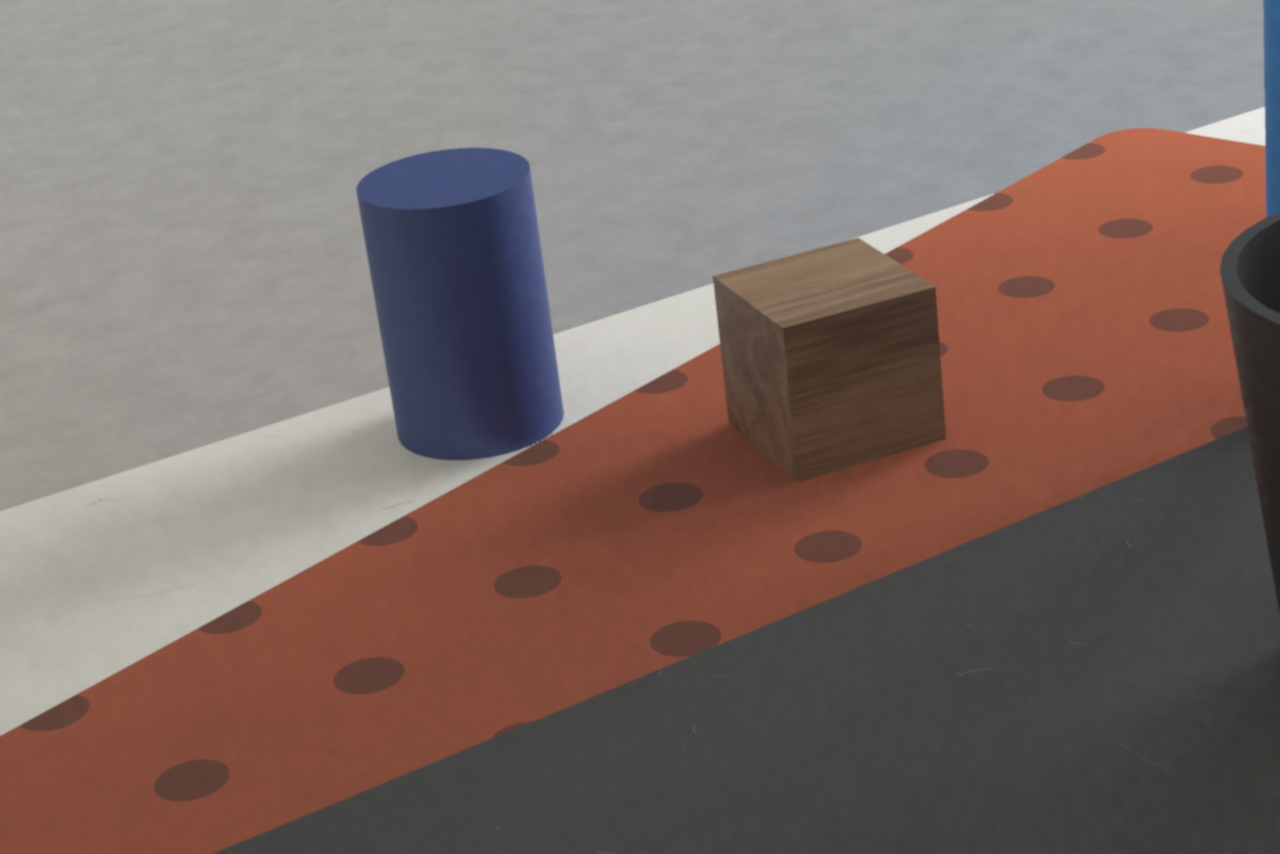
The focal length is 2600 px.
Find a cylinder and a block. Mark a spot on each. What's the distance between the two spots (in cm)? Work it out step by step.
Cylinder: pixel (462, 302), depth ~ 67.2 cm
Block: pixel (830, 358), depth ~ 64.5 cm
Gap in the image plane ~ 9.4 cm
Depth gap = 67.2 - 64.5 = 2.7 cm
Straight-line distance = sqrt(gap in the image plane**2 + depth gap**2) = sqrt(9.4**2 + 2.7**2) = 9.8 cm
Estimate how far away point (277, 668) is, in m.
0.60
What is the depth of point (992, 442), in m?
0.66
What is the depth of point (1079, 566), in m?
0.58
